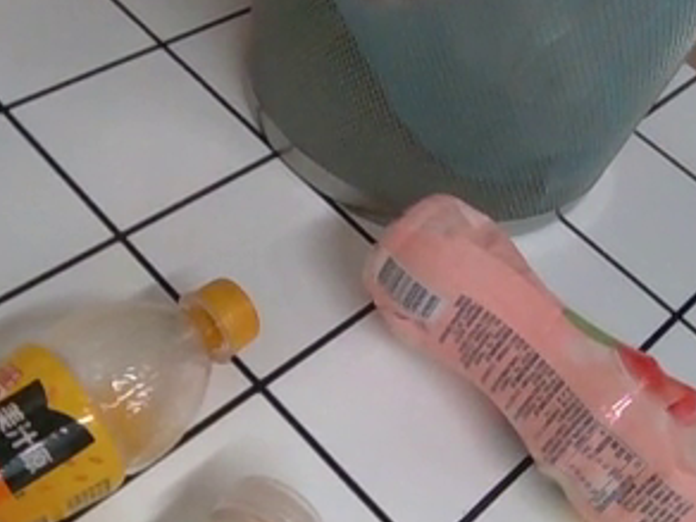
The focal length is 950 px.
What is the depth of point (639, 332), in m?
0.473
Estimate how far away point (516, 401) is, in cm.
38.3
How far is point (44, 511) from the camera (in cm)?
31.4
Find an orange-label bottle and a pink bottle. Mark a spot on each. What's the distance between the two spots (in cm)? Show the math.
Orange-label bottle: at (17, 449), depth ≈ 30.7 cm
Pink bottle: at (637, 449), depth ≈ 35.5 cm
Difference across the image ≈ 21.7 cm
Depth difference = 35.5 - 30.7 = 4.8 cm
Total distance = sqrt(difference across the image^2 + depth difference^2) = sqrt(21.7^2 + 4.8^2) = 22.2 cm
